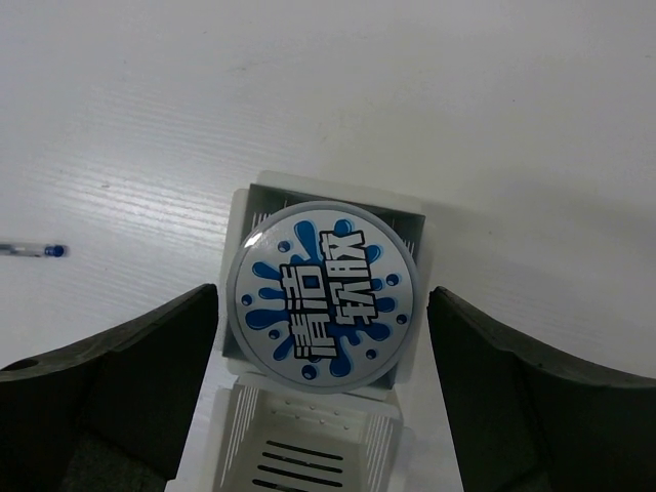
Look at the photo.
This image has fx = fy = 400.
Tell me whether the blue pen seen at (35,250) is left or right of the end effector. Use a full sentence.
Compared with the jaws, the blue pen seen at (35,250) is off to the left.
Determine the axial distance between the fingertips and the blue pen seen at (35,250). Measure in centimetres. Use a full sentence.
The remaining forward travel before the fingers are even with the blue pen seen at (35,250) is 9 cm.
